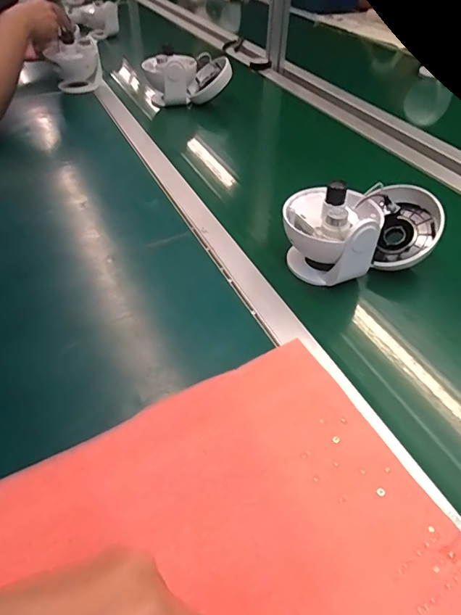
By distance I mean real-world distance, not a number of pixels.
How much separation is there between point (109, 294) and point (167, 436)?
233mm

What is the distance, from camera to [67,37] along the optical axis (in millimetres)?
943

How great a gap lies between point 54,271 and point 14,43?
546 mm

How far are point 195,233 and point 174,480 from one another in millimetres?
357

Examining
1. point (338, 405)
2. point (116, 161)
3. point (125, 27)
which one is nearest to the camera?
point (338, 405)

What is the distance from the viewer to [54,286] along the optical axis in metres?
0.560

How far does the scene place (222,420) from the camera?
385 millimetres

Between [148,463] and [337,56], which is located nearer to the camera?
[148,463]

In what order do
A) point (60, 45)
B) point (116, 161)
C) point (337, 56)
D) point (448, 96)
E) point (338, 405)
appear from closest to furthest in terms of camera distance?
point (338, 405), point (116, 161), point (60, 45), point (448, 96), point (337, 56)

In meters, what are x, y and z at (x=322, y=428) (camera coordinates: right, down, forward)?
(0.082, 0.108, 0.382)

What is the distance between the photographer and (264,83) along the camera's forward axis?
3.953 feet

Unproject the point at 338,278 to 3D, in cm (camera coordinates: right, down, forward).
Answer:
(13.1, -3.5, 51.7)

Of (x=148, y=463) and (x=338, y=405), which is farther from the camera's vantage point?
(x=338, y=405)

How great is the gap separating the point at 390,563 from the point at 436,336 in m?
0.446

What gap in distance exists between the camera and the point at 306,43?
1603mm

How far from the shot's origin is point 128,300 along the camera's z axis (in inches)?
20.97

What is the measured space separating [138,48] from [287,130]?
1.331 meters

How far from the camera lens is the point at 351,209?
523 mm

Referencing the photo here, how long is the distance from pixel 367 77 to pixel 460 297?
1374mm

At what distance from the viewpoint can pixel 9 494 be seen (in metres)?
0.343

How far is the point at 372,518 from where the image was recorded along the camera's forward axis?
0.328 meters

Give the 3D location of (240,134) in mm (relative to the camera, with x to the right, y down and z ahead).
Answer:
(31, -548, 1356)

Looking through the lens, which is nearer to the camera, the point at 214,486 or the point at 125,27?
the point at 214,486
